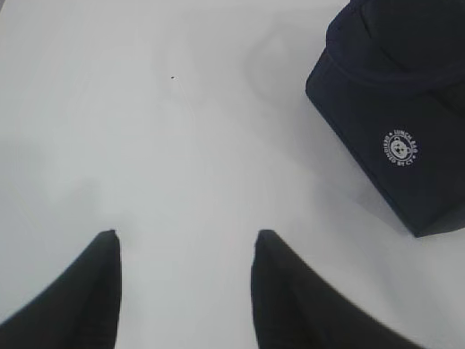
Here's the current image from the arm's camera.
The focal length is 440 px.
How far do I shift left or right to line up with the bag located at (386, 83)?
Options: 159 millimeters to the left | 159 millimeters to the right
159 millimeters to the right

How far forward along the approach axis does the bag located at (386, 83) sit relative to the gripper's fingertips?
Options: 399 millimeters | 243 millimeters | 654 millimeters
243 millimeters

